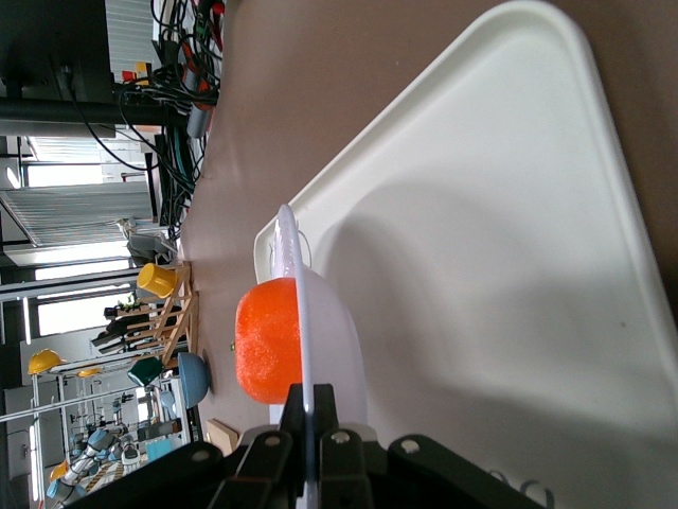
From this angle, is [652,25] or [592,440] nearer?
[652,25]

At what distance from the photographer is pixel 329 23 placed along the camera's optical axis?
10.97 inches

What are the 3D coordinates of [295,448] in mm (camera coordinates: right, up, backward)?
(-14, -57, -121)

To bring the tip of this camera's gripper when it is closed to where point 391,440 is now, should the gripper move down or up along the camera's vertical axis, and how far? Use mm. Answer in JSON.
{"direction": "down", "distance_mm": 57}

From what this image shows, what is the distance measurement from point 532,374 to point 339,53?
226 mm

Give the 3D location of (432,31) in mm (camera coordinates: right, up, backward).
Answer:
(43, 107, -194)

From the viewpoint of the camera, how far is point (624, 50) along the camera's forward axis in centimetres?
12.3

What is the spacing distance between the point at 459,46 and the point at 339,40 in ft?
0.435

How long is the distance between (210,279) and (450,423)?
26.14 inches

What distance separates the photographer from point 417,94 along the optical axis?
0.627 ft

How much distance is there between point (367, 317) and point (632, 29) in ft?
0.647

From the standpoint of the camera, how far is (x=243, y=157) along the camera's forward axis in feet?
1.651

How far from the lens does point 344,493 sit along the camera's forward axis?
3.43 inches

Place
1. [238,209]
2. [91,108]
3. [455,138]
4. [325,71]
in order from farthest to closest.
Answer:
1. [91,108]
2. [238,209]
3. [325,71]
4. [455,138]

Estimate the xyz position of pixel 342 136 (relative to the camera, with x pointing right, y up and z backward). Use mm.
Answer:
(1, 82, -281)

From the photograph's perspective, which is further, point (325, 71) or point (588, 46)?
point (325, 71)

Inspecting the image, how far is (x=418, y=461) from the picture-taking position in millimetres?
104

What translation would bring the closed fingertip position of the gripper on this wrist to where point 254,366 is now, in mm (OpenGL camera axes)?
(-32, 5, -39)

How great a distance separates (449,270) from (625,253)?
0.263 feet

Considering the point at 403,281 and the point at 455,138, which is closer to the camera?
the point at 455,138

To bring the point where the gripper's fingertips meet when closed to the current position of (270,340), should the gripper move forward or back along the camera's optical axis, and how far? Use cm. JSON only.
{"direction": "forward", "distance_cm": 3.5}

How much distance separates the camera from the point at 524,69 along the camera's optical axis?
0.481ft

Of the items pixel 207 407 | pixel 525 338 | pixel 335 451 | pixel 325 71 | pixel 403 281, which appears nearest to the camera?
pixel 335 451

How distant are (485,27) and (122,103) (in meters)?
0.786

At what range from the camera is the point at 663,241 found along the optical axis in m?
0.120

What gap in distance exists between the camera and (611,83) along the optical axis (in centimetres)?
12.8

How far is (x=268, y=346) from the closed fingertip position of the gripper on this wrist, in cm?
4.6
